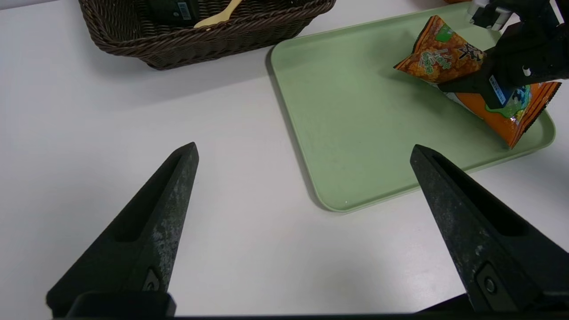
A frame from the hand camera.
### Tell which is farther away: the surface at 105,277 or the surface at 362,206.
The surface at 362,206.

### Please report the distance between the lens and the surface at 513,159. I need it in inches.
16.3 inches.

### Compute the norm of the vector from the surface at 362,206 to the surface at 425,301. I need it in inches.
5.5 inches.

